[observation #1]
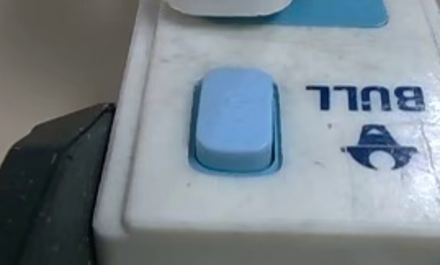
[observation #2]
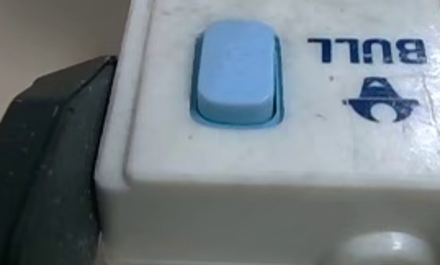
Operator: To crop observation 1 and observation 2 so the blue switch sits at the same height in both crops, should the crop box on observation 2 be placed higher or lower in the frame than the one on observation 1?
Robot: Higher
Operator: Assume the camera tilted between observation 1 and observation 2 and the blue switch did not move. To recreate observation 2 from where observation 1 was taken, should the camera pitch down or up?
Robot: Down
